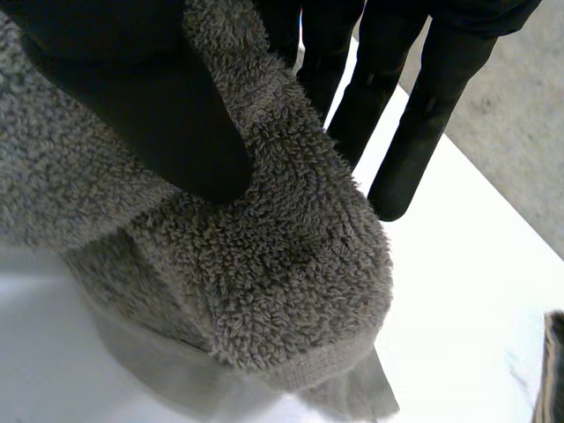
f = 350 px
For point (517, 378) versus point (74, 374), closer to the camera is point (74, 374).
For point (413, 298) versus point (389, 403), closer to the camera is point (389, 403).
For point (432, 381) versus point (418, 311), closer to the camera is point (432, 381).
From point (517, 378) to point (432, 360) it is 9 cm.
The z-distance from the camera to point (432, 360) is 22 cm.
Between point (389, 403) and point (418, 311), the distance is 8 cm.
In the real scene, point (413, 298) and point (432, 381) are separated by 6 cm, point to point.
